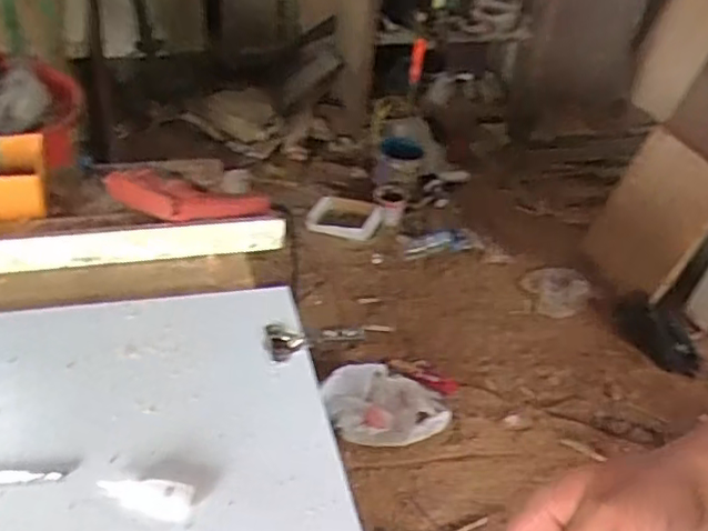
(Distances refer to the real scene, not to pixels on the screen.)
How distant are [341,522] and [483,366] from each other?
56.53 inches

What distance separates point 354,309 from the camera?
7.148 ft

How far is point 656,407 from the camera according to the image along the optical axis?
1979 mm

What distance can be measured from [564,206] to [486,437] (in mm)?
1230

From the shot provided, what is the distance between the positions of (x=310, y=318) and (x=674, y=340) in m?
1.196

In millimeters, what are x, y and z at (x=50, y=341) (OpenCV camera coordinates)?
(-337, 84, 764)

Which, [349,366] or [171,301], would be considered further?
[349,366]

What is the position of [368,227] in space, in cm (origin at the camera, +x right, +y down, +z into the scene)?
(5.5, -14.1, 253.7)

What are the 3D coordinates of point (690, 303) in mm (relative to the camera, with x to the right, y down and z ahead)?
(1130, 128, 2308)

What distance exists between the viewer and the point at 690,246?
7.423ft

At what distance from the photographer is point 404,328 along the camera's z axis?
6.880ft

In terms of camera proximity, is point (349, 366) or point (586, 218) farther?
point (586, 218)

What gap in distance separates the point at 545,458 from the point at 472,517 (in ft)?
0.957

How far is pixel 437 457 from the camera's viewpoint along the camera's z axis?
5.674ft

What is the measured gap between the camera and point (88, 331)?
78.3cm

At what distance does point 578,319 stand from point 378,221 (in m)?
0.783

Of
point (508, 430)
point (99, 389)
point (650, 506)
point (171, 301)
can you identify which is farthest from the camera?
point (508, 430)

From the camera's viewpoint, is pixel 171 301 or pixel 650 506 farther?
pixel 171 301

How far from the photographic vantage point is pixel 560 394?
6.368 feet

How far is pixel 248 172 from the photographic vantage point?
275.9cm

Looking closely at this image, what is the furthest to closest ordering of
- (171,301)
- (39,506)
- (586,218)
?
(586,218) > (171,301) > (39,506)

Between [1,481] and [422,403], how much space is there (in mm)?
1327

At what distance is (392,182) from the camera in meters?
2.665
